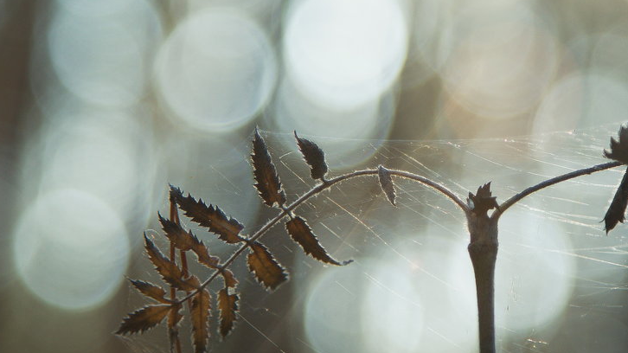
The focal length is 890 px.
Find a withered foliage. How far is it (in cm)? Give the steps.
Pixel: (214, 267)
Edge pixels: (126, 334), (315, 145)
Size in pixels = √((315 − 126)² + (334 − 145)²) = 267 px
Physical size ≈ 6.5 cm
Distance from the camera = focal length × physical size / size in pixels = 890 × 6.5 / 267 = 21.7 cm
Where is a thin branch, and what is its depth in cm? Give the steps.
Pixel: (305, 198)
Edge pixels: (171, 300), (422, 175)
Size in pixels = √((422 − 171)² + (300 − 175)²) = 280 px
Physical size ≈ 6.8 cm
Distance from the camera = focal length × physical size / size in pixels = 890 × 6.8 / 280 = 21.6 cm
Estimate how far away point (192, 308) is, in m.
0.22
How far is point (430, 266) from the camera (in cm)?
30.8
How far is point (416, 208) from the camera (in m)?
0.31
